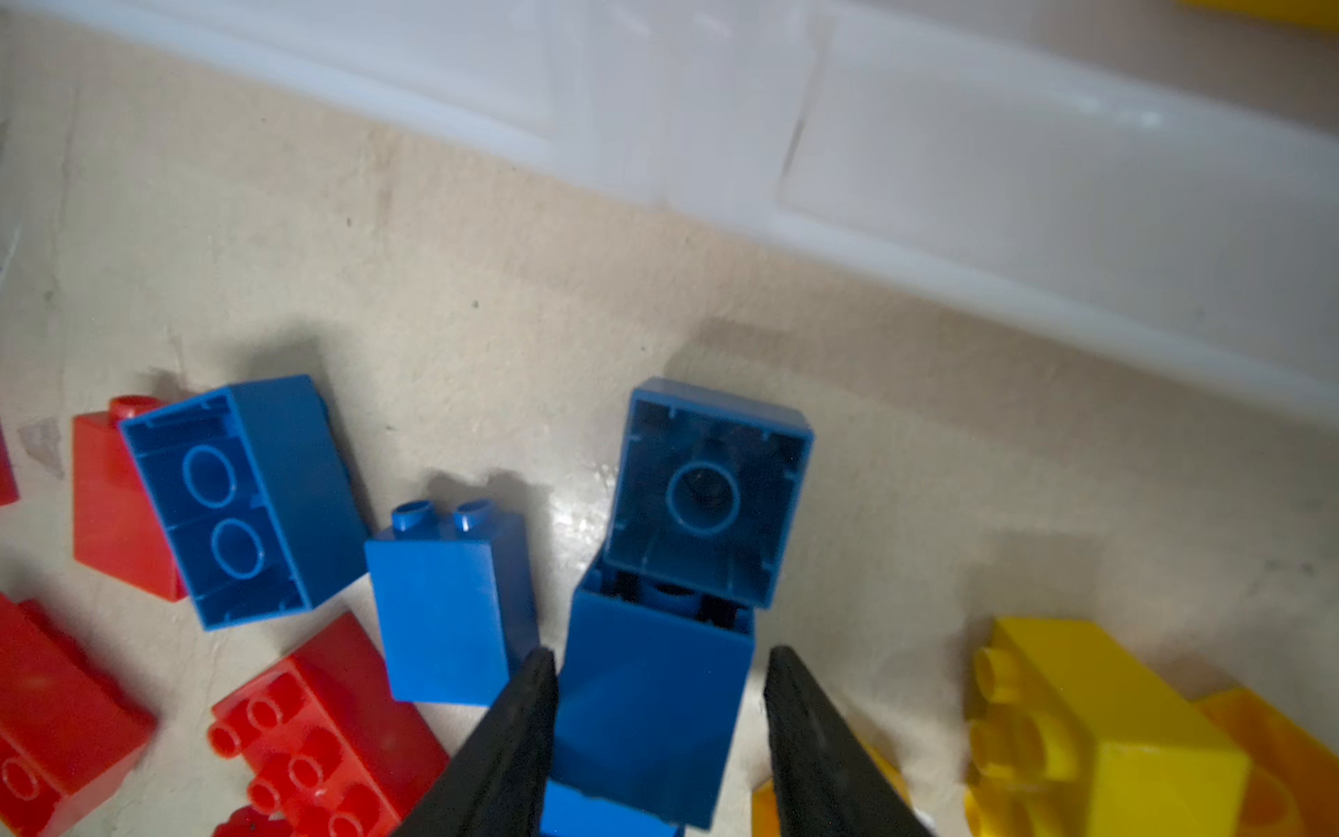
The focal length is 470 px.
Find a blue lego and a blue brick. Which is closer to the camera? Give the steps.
Blue lego: at (244, 475), depth ≈ 10.6 cm
Blue brick: at (657, 660), depth ≈ 8.2 cm
Compare the depths: 8.2 < 10.6
Answer: blue brick
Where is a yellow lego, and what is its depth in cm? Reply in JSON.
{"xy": [1099, 757], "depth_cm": 7.1}
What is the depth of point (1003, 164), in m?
0.051
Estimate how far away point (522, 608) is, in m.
0.114
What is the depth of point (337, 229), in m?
0.112
